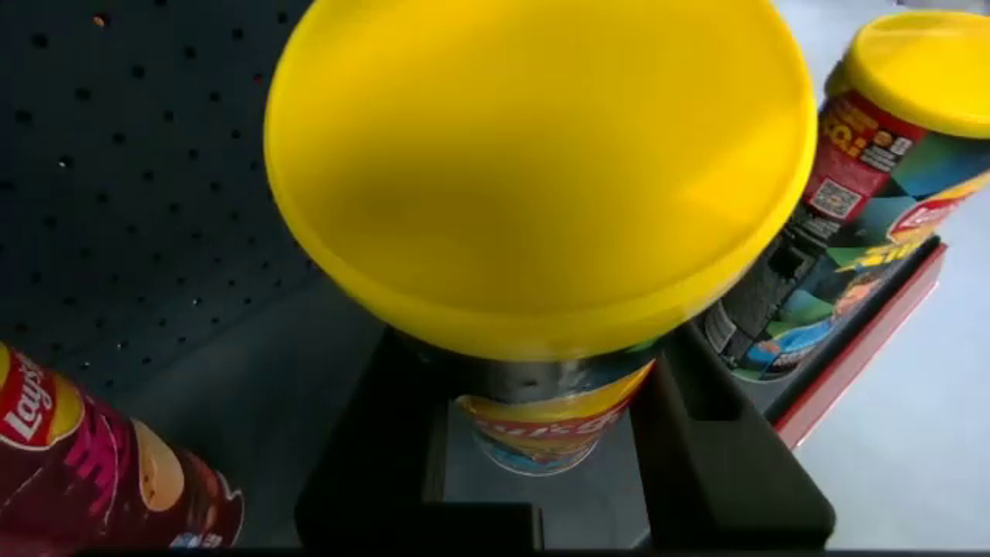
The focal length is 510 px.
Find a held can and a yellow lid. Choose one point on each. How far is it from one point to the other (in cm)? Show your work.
Held can: pixel (888, 140), depth ≈ 19.3 cm
Yellow lid: pixel (540, 155), depth ≈ 6.1 cm
Offset in the image plane ≈ 14.9 cm
Depth offset = 19.3 - 6.1 = 13.2 cm
Total distance = sqrt(offset in the image plane^2 + depth offset^2) = sqrt(14.9^2 + 13.2^2) = 19.9 cm
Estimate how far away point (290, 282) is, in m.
0.394
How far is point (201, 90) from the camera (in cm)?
27.5
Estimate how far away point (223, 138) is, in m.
0.298
